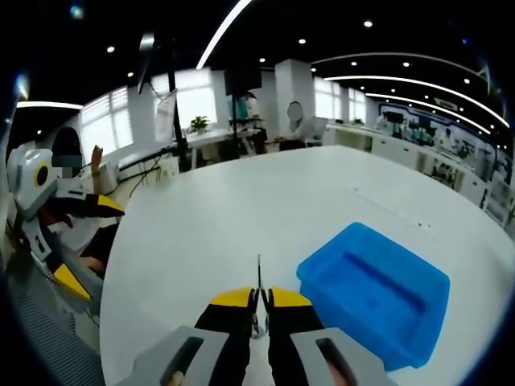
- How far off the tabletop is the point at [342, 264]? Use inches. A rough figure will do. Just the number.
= 0
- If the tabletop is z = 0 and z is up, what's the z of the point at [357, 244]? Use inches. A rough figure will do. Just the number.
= 1
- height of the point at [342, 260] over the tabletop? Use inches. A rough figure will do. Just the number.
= 0
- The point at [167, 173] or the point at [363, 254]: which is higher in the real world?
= point at [167, 173]
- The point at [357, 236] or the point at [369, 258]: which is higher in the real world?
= point at [357, 236]
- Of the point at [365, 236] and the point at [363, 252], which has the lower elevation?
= point at [363, 252]
